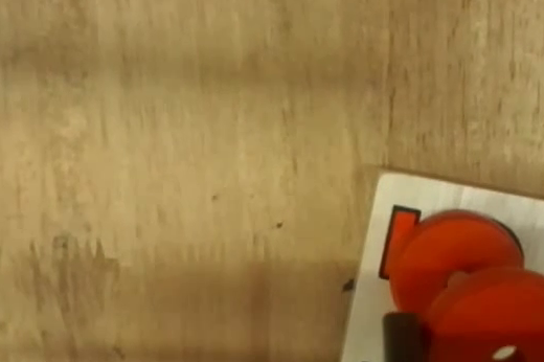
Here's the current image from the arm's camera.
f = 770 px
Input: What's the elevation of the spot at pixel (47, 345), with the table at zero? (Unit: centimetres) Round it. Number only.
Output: 0
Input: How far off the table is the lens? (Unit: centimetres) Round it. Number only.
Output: 22
